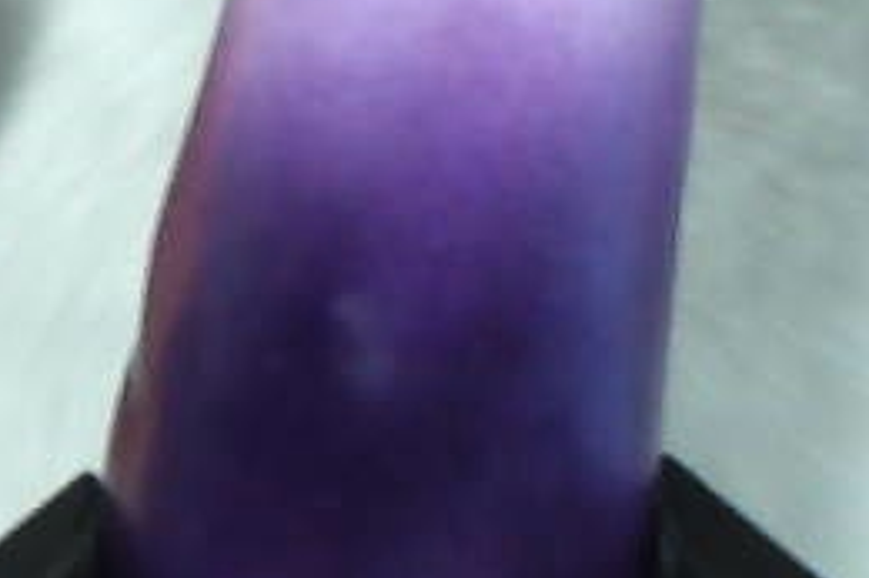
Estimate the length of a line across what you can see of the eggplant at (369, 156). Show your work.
Physical size ~ 3.5 cm
Edges: (184, 143), (680, 179)
Size in the image = sqrt((680 - 184)**2 + (179 - 143)**2) = 497 px
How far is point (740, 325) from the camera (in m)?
0.172
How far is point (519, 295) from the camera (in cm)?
9.7
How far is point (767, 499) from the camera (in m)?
0.177
